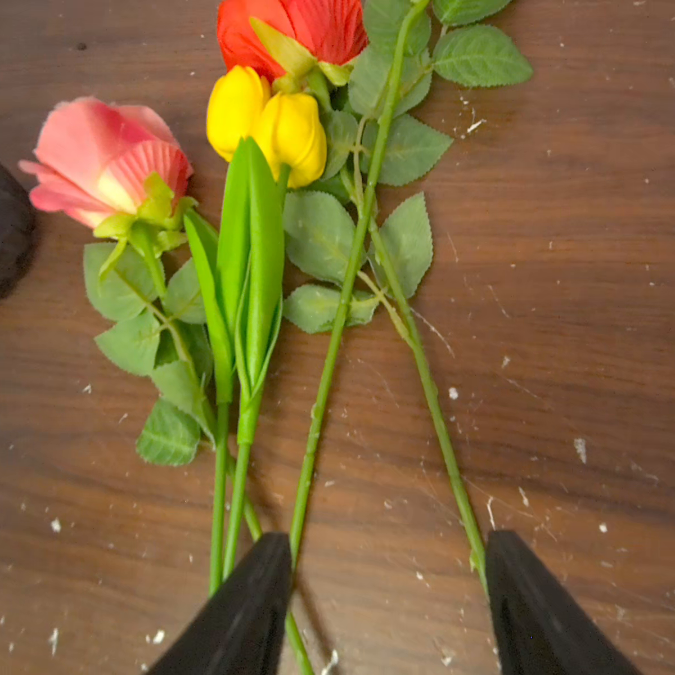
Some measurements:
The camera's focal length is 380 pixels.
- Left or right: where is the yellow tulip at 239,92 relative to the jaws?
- left
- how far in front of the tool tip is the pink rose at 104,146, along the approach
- 13.9 centimetres
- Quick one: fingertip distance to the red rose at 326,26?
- 22.4 centimetres
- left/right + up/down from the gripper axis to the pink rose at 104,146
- 12.9 centimetres left; 8.3 centimetres up
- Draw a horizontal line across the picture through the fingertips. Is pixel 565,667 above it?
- no
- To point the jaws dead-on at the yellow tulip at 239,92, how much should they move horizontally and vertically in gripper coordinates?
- 6.6 centimetres left; 10.6 centimetres up
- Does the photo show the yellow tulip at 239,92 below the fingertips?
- no
